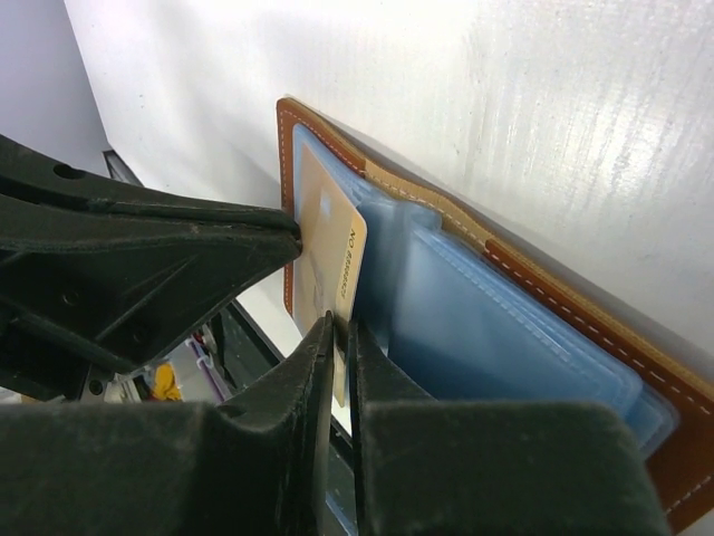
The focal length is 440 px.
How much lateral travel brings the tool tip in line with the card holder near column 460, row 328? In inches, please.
1.1 to the right
